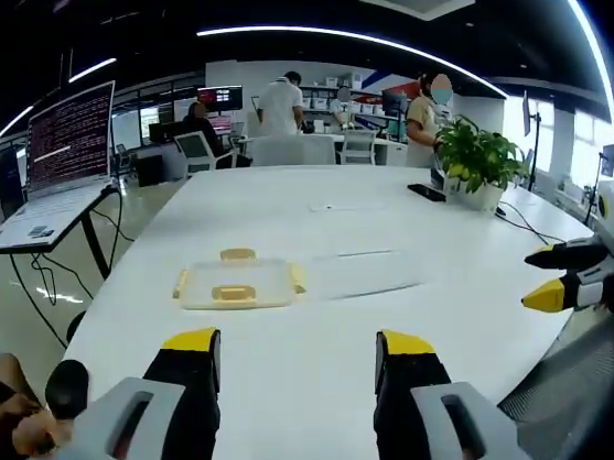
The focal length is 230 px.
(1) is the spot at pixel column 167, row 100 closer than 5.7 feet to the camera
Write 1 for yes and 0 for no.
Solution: 0
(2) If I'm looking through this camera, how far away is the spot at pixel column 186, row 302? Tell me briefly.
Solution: The spot at pixel column 186, row 302 lies at roughly 1 foot from the camera.
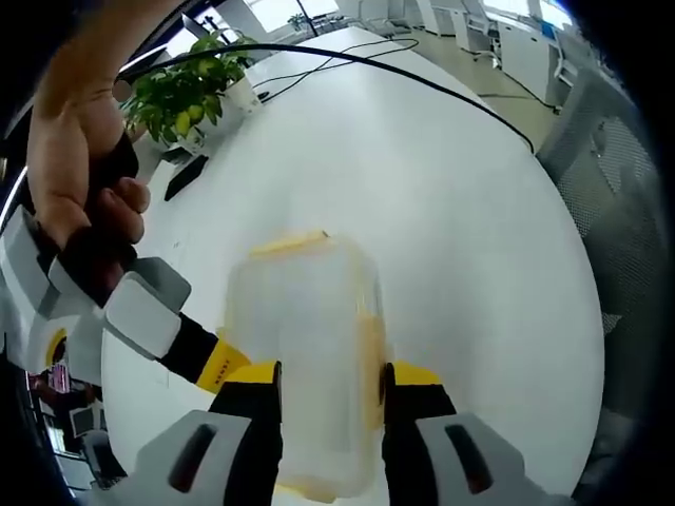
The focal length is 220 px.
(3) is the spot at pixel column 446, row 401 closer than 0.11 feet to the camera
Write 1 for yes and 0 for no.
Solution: 0
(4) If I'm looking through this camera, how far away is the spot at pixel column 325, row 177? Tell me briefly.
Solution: The spot at pixel column 325, row 177 lies at roughly 1 foot from the camera.
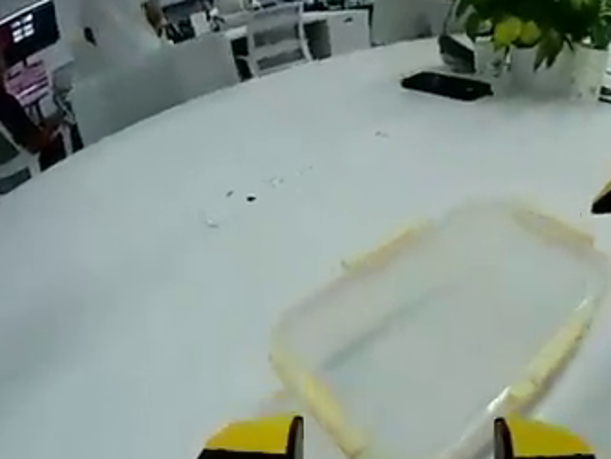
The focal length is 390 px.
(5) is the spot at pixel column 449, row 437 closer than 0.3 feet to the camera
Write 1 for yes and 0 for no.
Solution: 0
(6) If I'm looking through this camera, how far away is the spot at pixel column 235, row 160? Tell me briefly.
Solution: The spot at pixel column 235, row 160 lies at roughly 2 feet from the camera.
